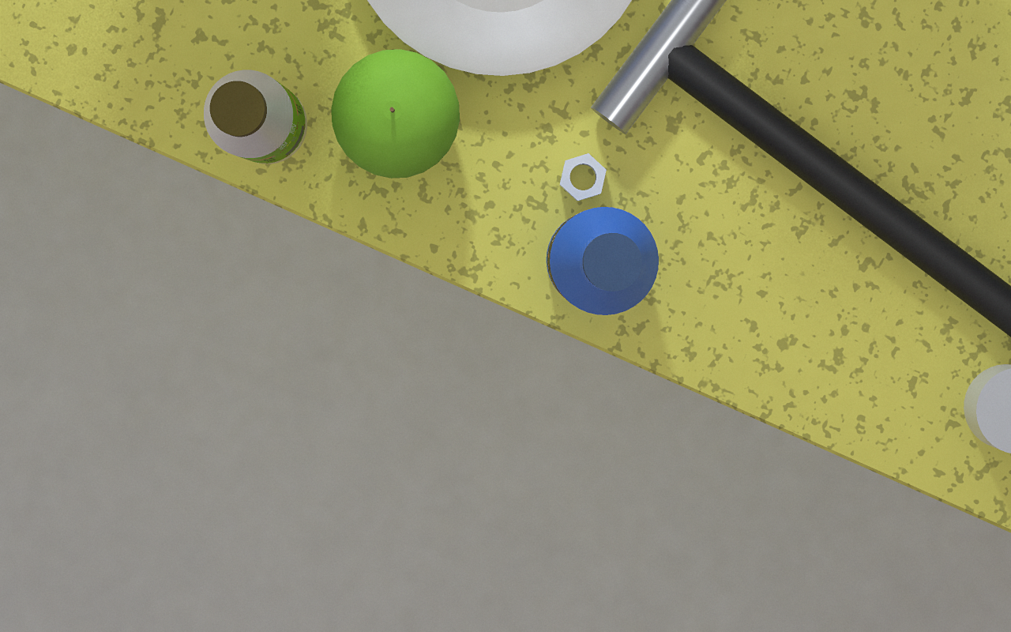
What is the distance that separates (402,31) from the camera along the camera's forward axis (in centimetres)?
133.1

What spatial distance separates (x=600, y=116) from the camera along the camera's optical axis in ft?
4.433

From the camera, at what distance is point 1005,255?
1358mm

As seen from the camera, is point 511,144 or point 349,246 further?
point 349,246

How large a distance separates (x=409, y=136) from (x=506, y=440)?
0.744 meters

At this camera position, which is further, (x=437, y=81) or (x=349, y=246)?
(x=349, y=246)

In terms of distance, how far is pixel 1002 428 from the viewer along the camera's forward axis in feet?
4.345

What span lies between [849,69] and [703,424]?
2.263 feet

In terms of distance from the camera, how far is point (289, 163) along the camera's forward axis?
1356 millimetres

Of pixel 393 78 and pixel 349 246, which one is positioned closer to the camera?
pixel 393 78

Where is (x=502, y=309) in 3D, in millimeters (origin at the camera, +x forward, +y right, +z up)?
(1993, -2, 6)

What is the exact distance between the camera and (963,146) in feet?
4.447

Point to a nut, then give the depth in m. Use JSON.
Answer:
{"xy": [588, 162], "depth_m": 1.342}

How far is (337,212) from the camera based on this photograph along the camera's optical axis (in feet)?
4.452

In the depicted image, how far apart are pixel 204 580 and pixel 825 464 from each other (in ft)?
1.883

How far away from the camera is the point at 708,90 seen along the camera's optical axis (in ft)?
4.364

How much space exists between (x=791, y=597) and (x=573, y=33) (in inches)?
32.30

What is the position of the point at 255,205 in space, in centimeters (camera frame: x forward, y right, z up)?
(199.1, -22.6, 10.0)
